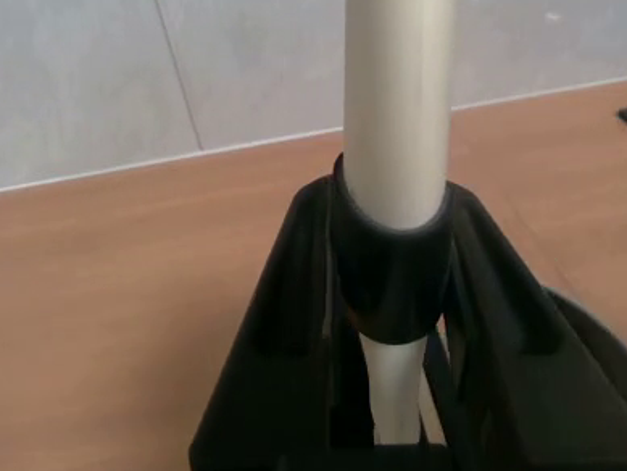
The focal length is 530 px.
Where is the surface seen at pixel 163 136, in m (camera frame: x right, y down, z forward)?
(-0.181, -0.120, 0.645)

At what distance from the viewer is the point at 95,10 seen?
1.773 ft

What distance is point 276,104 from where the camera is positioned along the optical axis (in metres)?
0.638

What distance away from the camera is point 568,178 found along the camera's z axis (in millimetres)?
554

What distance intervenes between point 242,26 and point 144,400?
395mm

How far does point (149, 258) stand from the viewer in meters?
0.502

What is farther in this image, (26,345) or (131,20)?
(131,20)

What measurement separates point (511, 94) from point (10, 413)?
2.134ft

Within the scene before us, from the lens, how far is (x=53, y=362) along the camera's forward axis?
42.2 centimetres

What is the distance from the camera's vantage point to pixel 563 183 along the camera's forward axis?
54.7cm

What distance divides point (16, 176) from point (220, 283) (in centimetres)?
34.2

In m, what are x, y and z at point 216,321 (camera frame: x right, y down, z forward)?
(-0.079, 0.071, 0.439)

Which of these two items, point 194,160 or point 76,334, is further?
point 194,160

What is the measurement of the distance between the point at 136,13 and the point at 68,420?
0.397m

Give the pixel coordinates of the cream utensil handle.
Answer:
[395, 71]

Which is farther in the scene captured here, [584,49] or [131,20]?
[584,49]

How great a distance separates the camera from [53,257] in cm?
51.6

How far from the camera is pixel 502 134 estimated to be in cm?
62.8
